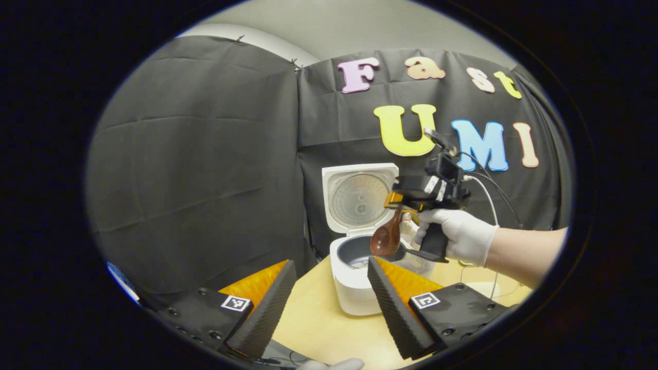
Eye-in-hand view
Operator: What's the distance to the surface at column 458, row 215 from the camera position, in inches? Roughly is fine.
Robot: 7 inches
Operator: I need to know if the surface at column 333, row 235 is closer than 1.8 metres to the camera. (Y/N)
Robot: Y
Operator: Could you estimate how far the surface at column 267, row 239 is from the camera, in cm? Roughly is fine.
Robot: 82 centimetres
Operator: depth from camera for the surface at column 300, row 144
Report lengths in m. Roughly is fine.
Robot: 1.08 metres
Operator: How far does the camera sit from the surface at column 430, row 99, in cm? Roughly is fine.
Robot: 68 centimetres
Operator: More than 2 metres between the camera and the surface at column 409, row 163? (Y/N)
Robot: N
